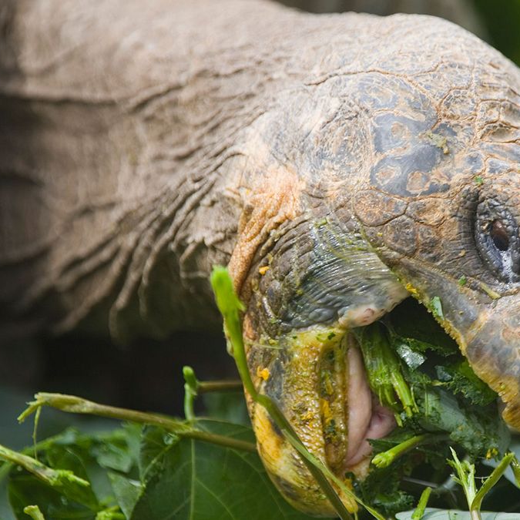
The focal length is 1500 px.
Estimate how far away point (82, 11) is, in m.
0.659
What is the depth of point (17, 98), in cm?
68.2
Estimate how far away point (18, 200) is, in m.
0.684
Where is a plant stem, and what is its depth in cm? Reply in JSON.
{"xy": [130, 417], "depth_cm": 52.4}
